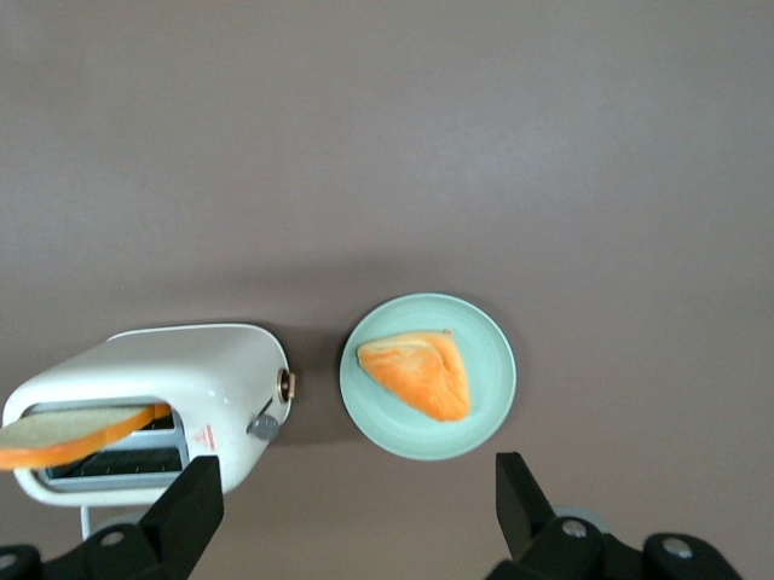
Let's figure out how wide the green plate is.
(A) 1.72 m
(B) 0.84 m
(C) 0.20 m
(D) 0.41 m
C
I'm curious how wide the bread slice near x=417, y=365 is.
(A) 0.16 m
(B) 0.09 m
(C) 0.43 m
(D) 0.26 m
B
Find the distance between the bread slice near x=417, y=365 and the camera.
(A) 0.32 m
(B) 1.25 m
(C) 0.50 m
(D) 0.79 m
C
